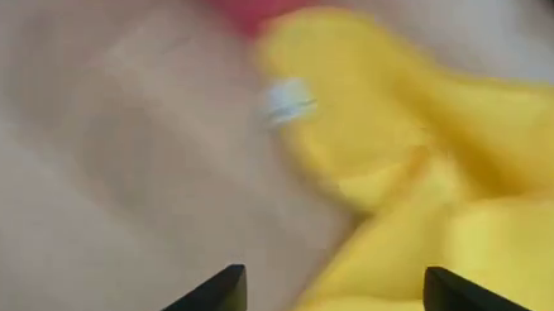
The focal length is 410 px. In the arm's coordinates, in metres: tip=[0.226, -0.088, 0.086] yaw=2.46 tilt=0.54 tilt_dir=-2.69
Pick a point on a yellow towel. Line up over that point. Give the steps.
Yellow towel: pixel (510, 189)
Spot straight below the gripper: (277, 276)
Gap right in the image ≈ 0.111 m
Gap up in the image ≈ 0.042 m
Image right, in the arm's axes = (cos(yaw), sin(yaw)) = (cos(2.46), sin(2.46)) = (-0.777, 0.630)
Image up, in the arm's axes = (-sin(yaw), cos(yaw)) = (-0.630, -0.777)
Move = gap right × image right + gap up × image up = 0.111 × (-0.777, 0.630) + 0.042 × (-0.630, -0.777) = (-0.113, 0.037) m
New position = tip + move = (0.226, -0.088) + (-0.113, 0.037) = (0.113, -0.051) m
Distance to move = √((-0.113)² + 0.037²) = 0.119 m
Lined up to begin with (within 0.02 m)? 0.119 ≥ 0.02, so no
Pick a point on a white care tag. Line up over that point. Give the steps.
White care tag: pixel (290, 100)
Spot straight below the gripper: (277, 276)
Gap right in the image ≈ 0.004 m
Gap up in the image ≈ 0.089 m
Image right, in the arm's axes = (cos(yaw), sin(yaw)) = (cos(2.46), sin(2.46)) = (-0.777, 0.630)
Image up, in the arm's axes = (-sin(yaw), cos(yaw)) = (-0.630, -0.777)
Move = gap right × image right + gap up × image up = 0.004 × (-0.777, 0.630) + 0.089 × (-0.630, -0.777) = (-0.059, -0.067) m
New position = tip + move = (0.226, -0.088) + (-0.059, -0.067) = (0.167, -0.155) m
Distance to move = √((-0.059)² + (-0.067)²) = 0.089 m
Lined up to begin with (within 0.02 m)? 0.089 ≥ 0.02, so no
